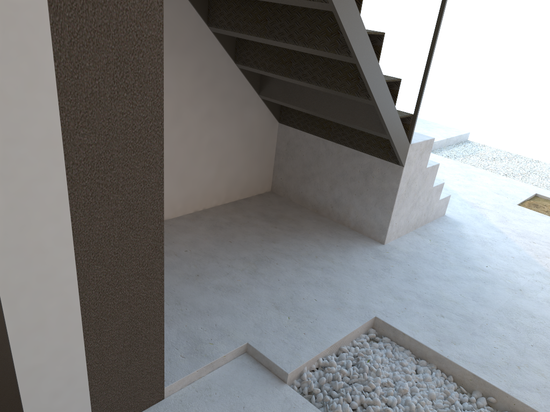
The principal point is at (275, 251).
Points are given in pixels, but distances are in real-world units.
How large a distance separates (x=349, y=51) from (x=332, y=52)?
0.11 metres

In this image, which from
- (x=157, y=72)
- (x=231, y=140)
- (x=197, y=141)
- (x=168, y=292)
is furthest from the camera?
(x=231, y=140)

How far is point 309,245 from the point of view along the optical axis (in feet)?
10.6

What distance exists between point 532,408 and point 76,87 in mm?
2190

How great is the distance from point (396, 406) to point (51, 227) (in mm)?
1588

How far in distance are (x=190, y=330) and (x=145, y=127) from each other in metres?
1.19

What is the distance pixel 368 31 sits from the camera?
2.29 meters

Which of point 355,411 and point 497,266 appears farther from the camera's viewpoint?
point 497,266

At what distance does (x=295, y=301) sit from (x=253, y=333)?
38 centimetres

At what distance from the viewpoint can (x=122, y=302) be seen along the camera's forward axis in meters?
1.62

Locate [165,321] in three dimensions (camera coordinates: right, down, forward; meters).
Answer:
(-0.54, 0.35, 2.35)

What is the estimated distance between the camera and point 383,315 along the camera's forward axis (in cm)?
261

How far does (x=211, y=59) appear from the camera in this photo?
3.05m

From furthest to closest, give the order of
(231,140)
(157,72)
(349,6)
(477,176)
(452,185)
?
(477,176) → (452,185) → (231,140) → (349,6) → (157,72)

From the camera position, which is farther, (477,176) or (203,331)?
(477,176)

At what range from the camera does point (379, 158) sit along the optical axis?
3.20 meters

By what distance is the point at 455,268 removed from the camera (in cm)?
318

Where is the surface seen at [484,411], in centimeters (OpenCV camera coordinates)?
(94, 72, 213)

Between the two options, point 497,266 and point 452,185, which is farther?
point 452,185

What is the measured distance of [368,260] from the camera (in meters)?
3.14

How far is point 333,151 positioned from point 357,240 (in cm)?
68

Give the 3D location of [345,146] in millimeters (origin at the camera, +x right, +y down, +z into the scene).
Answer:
(500, -742, 3360)

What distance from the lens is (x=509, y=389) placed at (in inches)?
86.7
